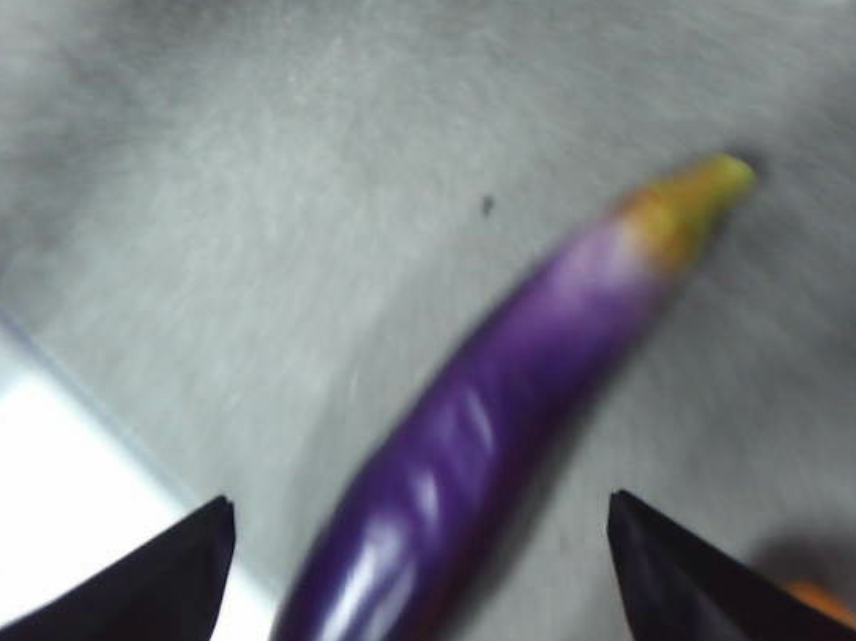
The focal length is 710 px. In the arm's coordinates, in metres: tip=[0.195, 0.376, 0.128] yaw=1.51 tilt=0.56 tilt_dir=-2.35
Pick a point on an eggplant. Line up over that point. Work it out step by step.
Eggplant: pixel (495, 444)
Spot straight below the gripper: (556, 447)
Offset right in the image ~ -0.014 m
Offset up in the image ~ 0.001 m
Image right, in the arm's axes = (cos(yaw), sin(yaw)) = (cos(1.51), sin(1.51)) = (0.061, 0.998)
Image up, in the arm's axes = (-sin(yaw), cos(yaw)) = (-0.998, 0.061)
Move = offset right * image right + offset up * image up = -0.014 * (0.061, 0.998) + 0.001 * (-0.998, 0.061) = (-0.002, -0.014) m
Target = tip + move = (0.195, 0.376) + (-0.002, -0.014) = (0.193, 0.362) m
Distance to move = sqrt((-0.002)**2 + (-0.014)**2) = 0.014 m
Lined up before moving (within 0.02 m)? 0.014 < 0.02, so yes
